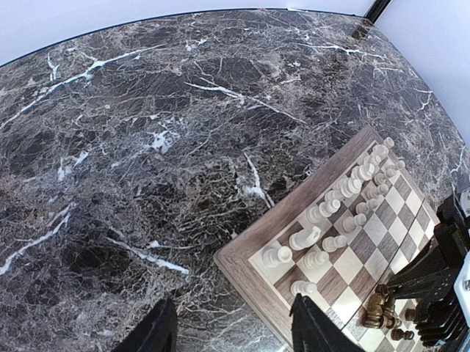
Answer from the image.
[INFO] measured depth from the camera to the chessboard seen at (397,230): 0.26 m
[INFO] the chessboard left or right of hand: right
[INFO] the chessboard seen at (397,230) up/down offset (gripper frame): 0.08 m down
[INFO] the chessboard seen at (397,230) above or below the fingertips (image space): above
